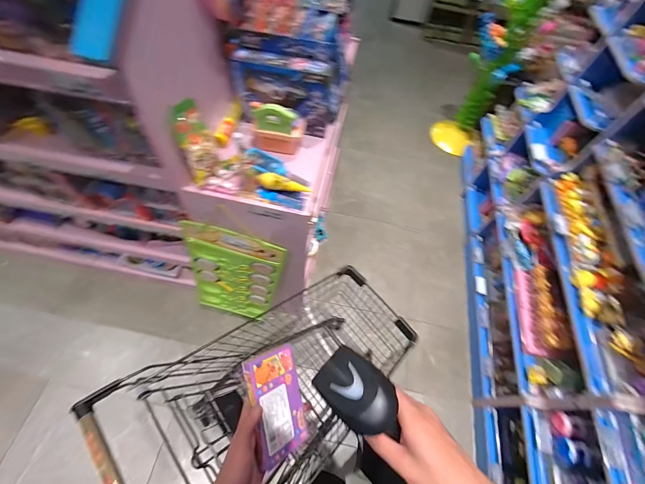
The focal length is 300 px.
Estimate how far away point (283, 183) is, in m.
0.777
